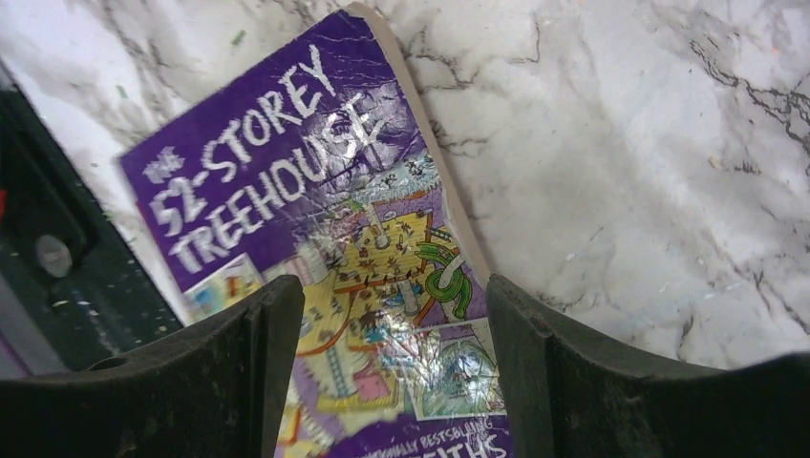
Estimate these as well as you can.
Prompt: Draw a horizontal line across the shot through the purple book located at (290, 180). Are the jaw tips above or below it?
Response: Below.

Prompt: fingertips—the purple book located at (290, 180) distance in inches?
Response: ~2.2 in.

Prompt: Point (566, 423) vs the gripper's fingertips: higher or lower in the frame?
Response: Lower.

